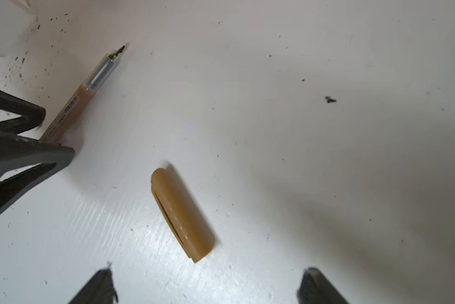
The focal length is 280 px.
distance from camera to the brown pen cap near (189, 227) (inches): 7
